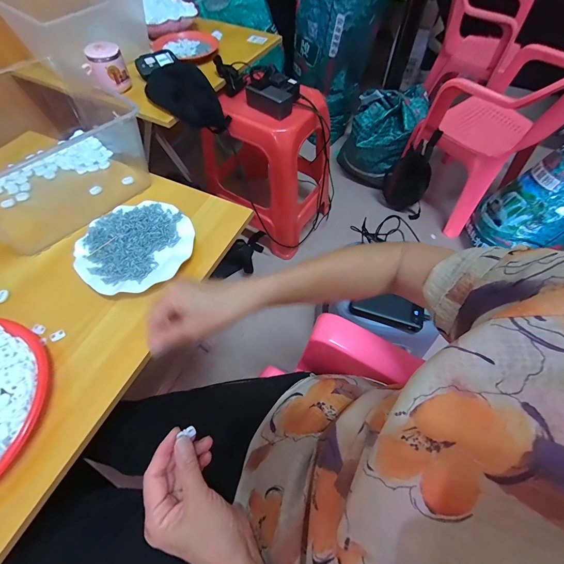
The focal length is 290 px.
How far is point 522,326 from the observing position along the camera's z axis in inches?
7.35

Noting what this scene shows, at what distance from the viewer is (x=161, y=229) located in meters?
0.495

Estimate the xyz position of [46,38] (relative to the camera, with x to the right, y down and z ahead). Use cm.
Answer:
(-57.0, -58.9, 69.6)

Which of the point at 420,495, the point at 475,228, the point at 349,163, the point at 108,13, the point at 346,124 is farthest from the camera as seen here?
the point at 346,124

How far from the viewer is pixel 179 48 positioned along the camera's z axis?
83.0 cm

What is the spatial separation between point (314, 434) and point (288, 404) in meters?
0.068

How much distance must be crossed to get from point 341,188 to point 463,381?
3.670 ft

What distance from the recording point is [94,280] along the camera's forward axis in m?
0.433

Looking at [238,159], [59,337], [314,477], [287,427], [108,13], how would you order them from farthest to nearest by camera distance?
[238,159] → [108,13] → [59,337] → [287,427] → [314,477]

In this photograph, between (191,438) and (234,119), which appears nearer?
(191,438)

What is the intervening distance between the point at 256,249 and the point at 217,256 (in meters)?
0.610

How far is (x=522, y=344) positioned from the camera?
0.187 metres

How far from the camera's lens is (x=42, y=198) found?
1.780 ft

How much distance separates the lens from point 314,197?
40.72 inches

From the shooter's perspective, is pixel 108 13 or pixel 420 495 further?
pixel 108 13

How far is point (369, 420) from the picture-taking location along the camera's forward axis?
292 millimetres

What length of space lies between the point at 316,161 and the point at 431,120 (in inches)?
14.82

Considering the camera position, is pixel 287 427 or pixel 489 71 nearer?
pixel 287 427

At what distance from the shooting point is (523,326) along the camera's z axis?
186 mm

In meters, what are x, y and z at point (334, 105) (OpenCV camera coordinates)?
(0.232, -0.784, 1.273)

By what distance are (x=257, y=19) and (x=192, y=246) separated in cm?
116.0

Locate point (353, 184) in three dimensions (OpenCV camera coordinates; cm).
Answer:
(30.6, -41.6, 122.7)

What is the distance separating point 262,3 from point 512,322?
4.745ft
